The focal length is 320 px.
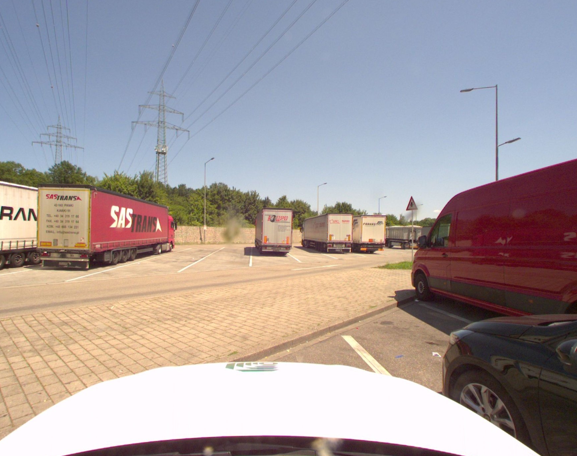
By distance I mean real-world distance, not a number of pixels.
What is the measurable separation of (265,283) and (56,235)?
35.6 ft

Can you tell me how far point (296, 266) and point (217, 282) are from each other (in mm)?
8414

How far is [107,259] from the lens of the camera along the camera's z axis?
51.5 feet

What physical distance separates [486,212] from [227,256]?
20.9m

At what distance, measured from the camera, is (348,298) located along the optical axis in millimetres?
8044

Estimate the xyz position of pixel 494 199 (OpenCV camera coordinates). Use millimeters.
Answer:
(3456, -476, 6034)

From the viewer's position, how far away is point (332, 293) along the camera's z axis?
8.67m

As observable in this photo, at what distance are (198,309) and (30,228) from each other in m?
14.7

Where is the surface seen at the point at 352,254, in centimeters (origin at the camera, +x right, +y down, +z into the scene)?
(608, 261, 3321)

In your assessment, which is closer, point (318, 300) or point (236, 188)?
point (318, 300)

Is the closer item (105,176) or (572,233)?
(572,233)

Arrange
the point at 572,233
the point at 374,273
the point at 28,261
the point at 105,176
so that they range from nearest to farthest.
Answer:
the point at 572,233 < the point at 374,273 < the point at 28,261 < the point at 105,176

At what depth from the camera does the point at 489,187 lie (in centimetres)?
622

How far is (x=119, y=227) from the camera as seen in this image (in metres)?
17.2

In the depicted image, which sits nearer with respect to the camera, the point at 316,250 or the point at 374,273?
the point at 374,273

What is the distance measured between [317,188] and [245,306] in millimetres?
64624

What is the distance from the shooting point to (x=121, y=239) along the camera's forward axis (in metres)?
17.4

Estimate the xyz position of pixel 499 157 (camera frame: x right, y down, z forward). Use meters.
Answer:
(14.58, -4.89, 25.06)

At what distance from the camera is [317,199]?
231 ft

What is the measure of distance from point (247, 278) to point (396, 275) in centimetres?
574

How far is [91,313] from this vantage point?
5573 mm

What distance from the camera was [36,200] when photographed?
15562mm

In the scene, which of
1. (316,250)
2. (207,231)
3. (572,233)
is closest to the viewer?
(572,233)
